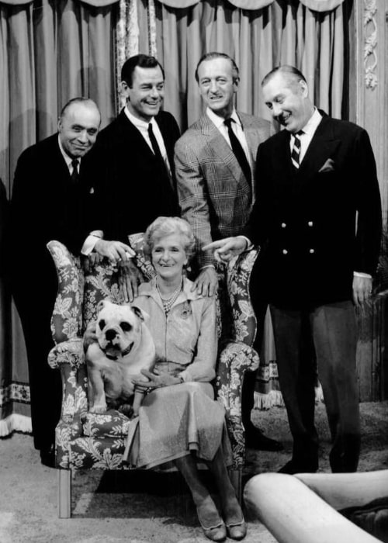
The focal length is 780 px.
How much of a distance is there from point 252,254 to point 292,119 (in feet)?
1.88

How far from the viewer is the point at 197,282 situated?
124 inches

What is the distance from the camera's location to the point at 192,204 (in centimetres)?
341

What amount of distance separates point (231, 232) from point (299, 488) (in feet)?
7.35

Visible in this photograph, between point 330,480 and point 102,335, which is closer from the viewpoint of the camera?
point 330,480

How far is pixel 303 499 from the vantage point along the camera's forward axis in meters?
1.23

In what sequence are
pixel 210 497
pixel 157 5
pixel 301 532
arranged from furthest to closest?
pixel 157 5 → pixel 210 497 → pixel 301 532

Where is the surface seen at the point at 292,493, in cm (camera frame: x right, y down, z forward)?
(16, 36, 125)

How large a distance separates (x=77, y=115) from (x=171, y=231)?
812mm

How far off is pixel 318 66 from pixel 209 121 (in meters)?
0.81

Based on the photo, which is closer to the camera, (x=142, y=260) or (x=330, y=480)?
(x=330, y=480)

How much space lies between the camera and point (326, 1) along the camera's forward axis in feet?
12.6

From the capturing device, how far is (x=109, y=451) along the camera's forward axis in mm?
2918

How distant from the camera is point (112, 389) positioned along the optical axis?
3059 millimetres

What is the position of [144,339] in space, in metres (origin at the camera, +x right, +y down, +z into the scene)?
(-0.19, 0.27, 3.06)

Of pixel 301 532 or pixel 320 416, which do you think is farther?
pixel 320 416

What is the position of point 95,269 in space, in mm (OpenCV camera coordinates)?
(-425, -8, 3334)

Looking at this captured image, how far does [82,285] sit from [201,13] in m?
1.50

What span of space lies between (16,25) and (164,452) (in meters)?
2.18

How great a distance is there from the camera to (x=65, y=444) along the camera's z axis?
294 centimetres

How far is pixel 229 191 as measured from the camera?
342 cm

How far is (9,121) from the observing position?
3801mm

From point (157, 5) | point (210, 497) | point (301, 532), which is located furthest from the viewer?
point (157, 5)
